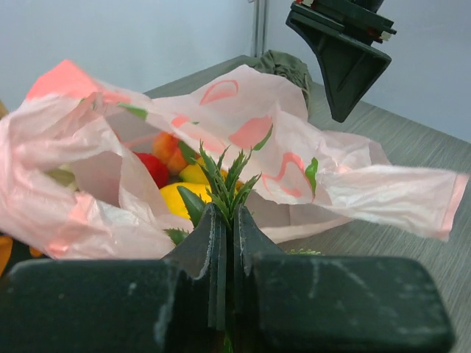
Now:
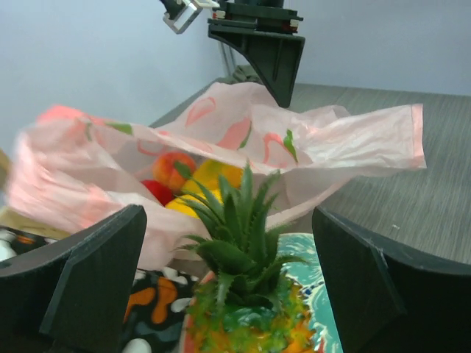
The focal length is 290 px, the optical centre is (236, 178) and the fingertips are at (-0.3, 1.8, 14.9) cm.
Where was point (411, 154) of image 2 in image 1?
[438, 226]
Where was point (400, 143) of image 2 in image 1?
[432, 210]
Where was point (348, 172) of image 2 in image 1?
[365, 219]
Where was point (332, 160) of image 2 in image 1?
[353, 209]
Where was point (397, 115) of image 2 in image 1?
[438, 180]
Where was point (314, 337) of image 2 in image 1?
out of view
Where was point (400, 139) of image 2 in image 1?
[433, 206]
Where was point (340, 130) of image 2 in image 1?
[372, 178]
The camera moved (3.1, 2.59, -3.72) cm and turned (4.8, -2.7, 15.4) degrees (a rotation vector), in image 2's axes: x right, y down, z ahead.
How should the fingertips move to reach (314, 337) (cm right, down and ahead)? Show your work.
Same point in image 1: out of view, so can't triangulate
Depth by eye ≈ 27.4 cm
Right of the camera ≈ 7.5 cm
Down from the camera ≈ 15.3 cm
Offset = (right, down, depth) − fingertips = (7.5, 15.3, 27.4) − (-0.3, 1.8, 14.9) = (7.8, 13.5, 12.5) cm
Is that point where the fingertips would close? no
